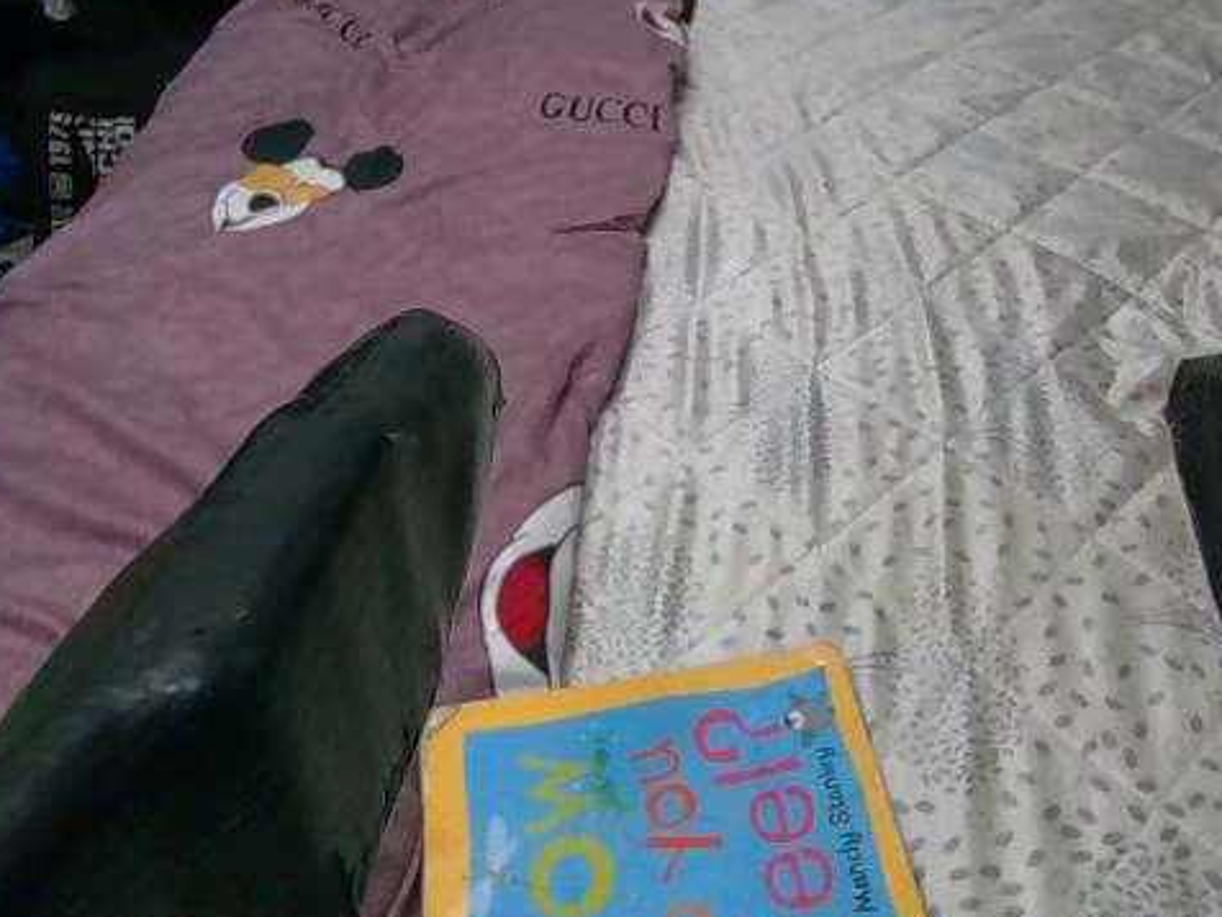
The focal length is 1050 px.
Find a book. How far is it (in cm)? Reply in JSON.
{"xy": [702, 812], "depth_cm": 43.3}
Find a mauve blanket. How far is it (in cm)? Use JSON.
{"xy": [427, 119], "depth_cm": 82.1}
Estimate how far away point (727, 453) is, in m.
0.59
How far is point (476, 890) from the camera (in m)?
0.40
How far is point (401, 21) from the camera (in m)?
0.92
